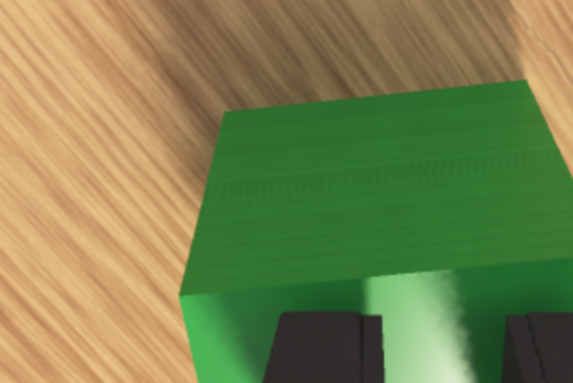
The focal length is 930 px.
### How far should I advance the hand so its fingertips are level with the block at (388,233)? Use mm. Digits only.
12

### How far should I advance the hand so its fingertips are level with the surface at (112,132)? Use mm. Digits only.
51

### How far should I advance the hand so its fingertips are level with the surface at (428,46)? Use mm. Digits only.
52

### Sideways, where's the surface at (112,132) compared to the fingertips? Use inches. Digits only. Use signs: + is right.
-1.9

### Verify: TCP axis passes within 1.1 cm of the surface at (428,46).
no

